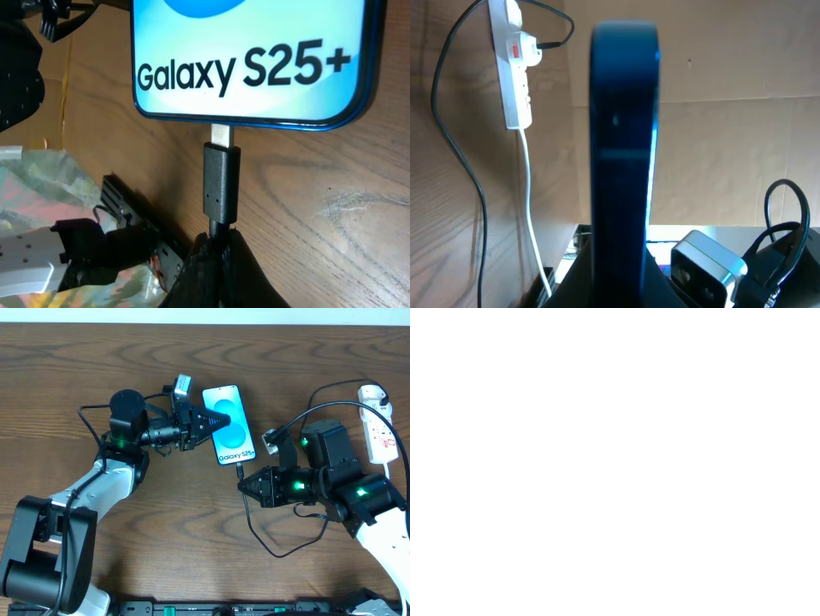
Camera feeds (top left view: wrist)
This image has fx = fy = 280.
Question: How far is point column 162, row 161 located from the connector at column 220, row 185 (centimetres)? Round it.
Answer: 38 cm

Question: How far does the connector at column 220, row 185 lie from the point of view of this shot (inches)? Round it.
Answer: 3 in

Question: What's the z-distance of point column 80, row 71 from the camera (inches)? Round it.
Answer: 28 in

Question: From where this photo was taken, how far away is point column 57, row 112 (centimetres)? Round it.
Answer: 81 cm

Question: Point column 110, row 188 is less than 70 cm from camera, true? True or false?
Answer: true

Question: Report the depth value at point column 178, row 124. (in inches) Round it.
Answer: 17 in

